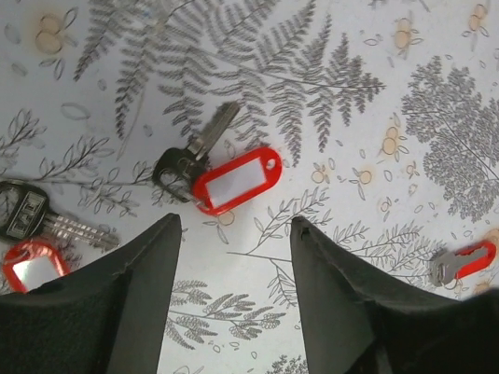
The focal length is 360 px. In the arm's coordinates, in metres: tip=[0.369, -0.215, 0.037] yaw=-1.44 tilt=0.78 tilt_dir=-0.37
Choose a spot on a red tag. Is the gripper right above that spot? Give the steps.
Red tag: pixel (34, 263)
Going straight down, the gripper lands at: (209, 209)
Gap right in the image ≈ -0.074 m
Gap up in the image ≈ -0.013 m
Image right, in the arm's axes = (cos(yaw), sin(yaw)) = (cos(-1.44), sin(-1.44)) = (0.130, -0.991)
Image up, in the arm's axes = (-sin(yaw), cos(yaw)) = (0.991, 0.130)
Move = gap right × image right + gap up × image up = -0.074 × (0.130, -0.991) + (-0.013) × (0.991, 0.130) = (-0.023, 0.072) m
Goal = tip + move = (0.369, -0.215) + (-0.023, 0.072) = (0.346, -0.143) m
Distance to move = √((-0.023)² + 0.072²) = 0.076 m
Lined up (within 0.02 m)? 0.076 ≥ 0.02, so no
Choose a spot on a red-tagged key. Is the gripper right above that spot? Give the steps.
Red-tagged key: pixel (232, 184)
Going straight down, the gripper lands at: (209, 209)
Gap right in the image ≈ 0.012 m
Gap up in the image ≈ 0.010 m
Image right, in the arm's axes = (cos(yaw), sin(yaw)) = (cos(-1.44), sin(-1.44)) = (0.130, -0.991)
Image up, in the arm's axes = (-sin(yaw), cos(yaw)) = (0.991, 0.130)
Move = gap right × image right + gap up × image up = 0.012 × (0.130, -0.991) + 0.010 × (0.991, 0.130) = (0.011, -0.011) m
Goal = tip + move = (0.369, -0.215) + (0.011, -0.011) = (0.380, -0.226) m
Distance to move = √(0.011² + (-0.011)²) = 0.016 m
Lined up (within 0.02 m)? 0.016 < 0.02, so yes
